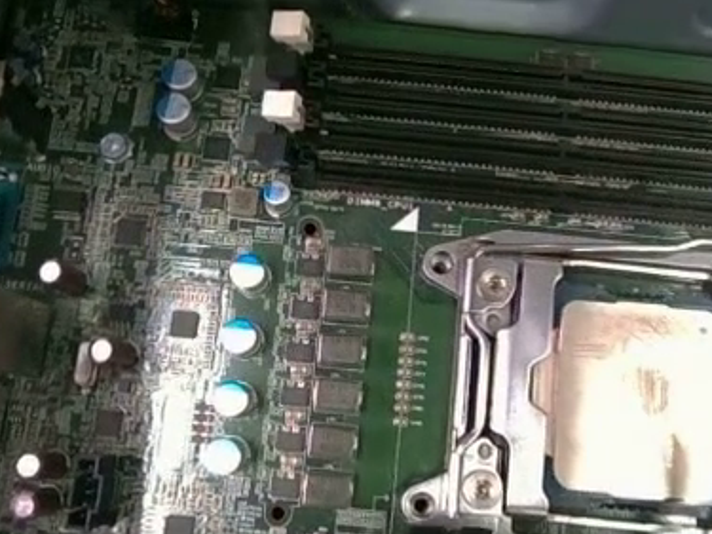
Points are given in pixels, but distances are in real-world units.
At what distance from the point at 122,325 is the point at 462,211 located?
0.085m

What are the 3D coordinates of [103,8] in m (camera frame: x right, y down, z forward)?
(-0.064, -0.066, 0.196)

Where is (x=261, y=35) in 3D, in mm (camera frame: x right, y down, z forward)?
(-24, -59, 194)

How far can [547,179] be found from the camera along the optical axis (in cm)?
18.4

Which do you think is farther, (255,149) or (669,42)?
(669,42)

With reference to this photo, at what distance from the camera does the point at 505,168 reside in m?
0.185

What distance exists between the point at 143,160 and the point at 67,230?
0.081 feet

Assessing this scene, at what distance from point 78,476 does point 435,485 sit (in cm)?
7.7

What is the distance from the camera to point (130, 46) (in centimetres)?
19.4

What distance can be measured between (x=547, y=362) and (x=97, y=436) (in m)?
0.103

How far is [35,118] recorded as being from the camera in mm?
183

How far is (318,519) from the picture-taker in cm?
16.9

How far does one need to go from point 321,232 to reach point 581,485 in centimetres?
8.3

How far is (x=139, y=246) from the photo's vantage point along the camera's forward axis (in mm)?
183

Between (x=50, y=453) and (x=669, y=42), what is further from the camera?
(x=669, y=42)

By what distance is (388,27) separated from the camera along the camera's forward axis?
0.193 meters

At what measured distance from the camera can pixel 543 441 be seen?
0.166 m

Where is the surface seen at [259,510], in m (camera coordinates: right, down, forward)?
(-0.022, 0.054, 0.170)

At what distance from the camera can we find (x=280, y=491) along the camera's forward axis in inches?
6.70

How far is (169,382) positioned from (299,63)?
0.259 ft
